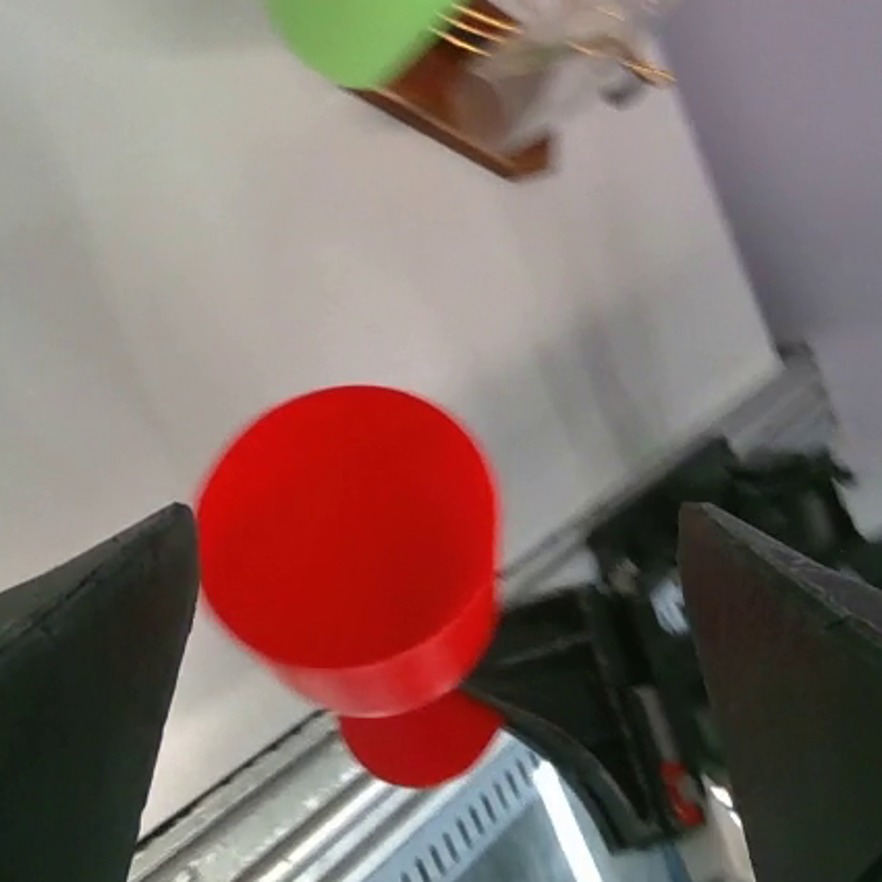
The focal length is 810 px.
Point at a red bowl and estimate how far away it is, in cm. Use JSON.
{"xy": [347, 513], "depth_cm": 22.3}
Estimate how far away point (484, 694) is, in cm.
33.1
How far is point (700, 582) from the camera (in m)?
0.136
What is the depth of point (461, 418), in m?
0.530
